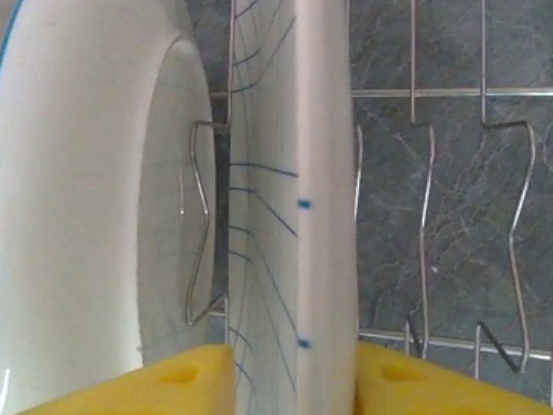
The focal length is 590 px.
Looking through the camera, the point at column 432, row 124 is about 27.9 cm away.
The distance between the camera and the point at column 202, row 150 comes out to 23.7 cm.
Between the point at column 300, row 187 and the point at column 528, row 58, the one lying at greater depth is the point at column 528, row 58.
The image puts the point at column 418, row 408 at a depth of 7.2 cm.
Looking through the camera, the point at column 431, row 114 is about 27.9 cm away.
